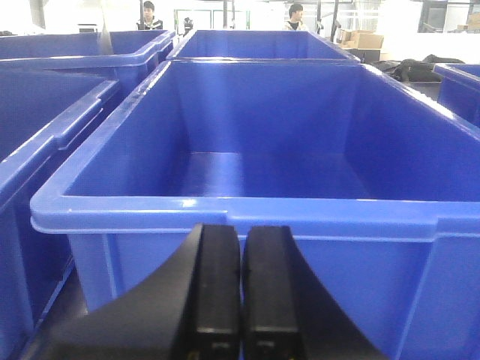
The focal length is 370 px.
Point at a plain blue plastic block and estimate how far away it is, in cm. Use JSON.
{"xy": [238, 44], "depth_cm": 105.3}
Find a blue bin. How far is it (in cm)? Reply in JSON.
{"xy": [357, 161], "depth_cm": 61.8}
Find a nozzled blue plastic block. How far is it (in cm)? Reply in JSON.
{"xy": [137, 59], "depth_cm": 54.1}
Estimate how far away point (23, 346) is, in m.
0.309
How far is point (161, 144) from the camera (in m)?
0.519
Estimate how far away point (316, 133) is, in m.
0.675
